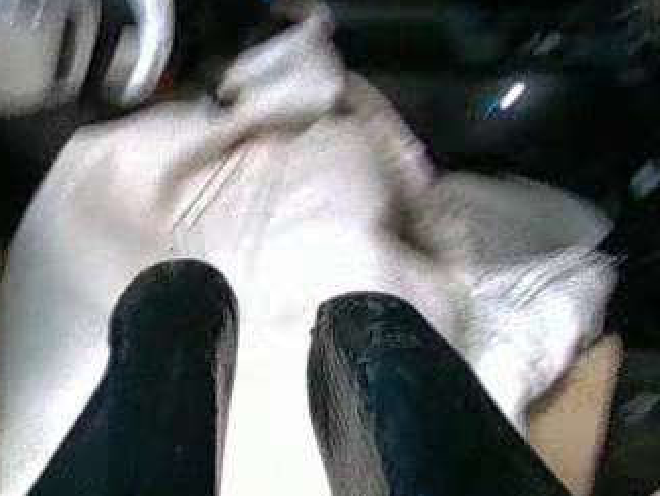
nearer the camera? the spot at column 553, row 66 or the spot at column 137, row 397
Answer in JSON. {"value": "spot at column 137, row 397"}
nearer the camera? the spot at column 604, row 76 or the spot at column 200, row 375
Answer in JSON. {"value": "spot at column 200, row 375"}
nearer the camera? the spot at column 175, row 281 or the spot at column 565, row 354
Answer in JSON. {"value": "spot at column 175, row 281"}
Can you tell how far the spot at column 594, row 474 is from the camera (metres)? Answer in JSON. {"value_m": 0.36}
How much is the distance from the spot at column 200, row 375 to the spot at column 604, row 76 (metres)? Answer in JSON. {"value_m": 0.64}
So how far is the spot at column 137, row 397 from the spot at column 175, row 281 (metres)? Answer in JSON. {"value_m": 0.02}
